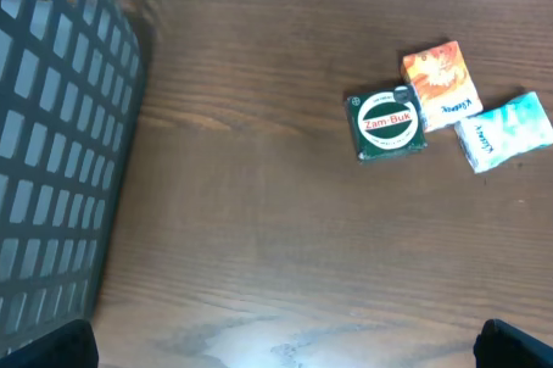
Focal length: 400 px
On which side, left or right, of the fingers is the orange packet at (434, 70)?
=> Right
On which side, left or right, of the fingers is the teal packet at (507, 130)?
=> Right
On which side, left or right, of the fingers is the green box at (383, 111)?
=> Right
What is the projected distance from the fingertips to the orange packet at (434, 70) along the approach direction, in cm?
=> Roughly 31.9 centimetres
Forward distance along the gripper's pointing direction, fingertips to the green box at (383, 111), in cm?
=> Roughly 30.2 centimetres
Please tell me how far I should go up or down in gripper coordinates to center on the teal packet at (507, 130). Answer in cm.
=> Down 2.5 centimetres
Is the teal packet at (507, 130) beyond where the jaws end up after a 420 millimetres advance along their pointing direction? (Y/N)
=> N
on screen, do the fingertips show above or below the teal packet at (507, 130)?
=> Below
